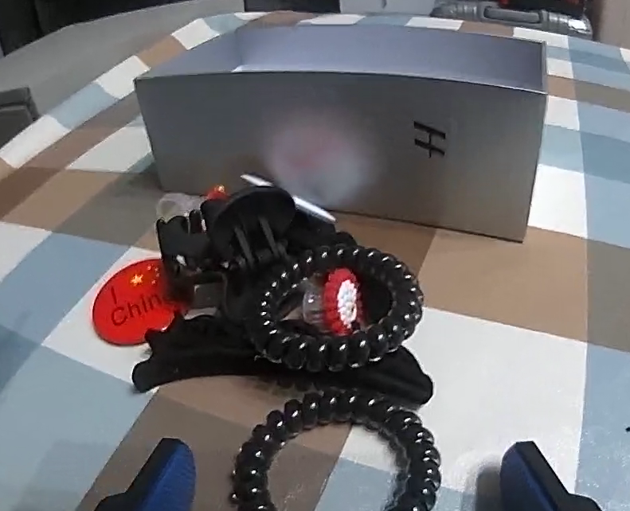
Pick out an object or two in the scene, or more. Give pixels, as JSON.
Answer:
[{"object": "black spiral hair tie", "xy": [336, 479]}]

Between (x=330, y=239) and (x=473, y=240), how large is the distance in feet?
0.196

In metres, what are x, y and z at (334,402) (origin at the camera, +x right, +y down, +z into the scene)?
(0.005, 0.040, 0.130)

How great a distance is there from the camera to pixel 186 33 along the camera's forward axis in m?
0.522

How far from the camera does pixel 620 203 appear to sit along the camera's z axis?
207mm

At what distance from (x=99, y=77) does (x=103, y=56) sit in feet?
0.088

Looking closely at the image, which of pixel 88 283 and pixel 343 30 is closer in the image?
pixel 88 283

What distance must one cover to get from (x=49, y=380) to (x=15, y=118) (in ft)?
1.183

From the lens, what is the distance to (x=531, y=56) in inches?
8.77

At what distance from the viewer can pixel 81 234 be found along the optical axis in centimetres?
23.4

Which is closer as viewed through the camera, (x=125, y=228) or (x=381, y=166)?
(x=381, y=166)

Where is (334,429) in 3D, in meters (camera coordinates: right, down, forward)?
(0.005, 0.048, 0.131)

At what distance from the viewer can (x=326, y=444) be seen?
0.417ft

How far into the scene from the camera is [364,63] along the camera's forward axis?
0.265 m

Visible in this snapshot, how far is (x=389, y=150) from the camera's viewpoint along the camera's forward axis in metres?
0.189

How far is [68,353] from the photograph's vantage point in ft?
0.547

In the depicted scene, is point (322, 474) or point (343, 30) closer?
point (322, 474)

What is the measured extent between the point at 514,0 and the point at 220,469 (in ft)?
4.719
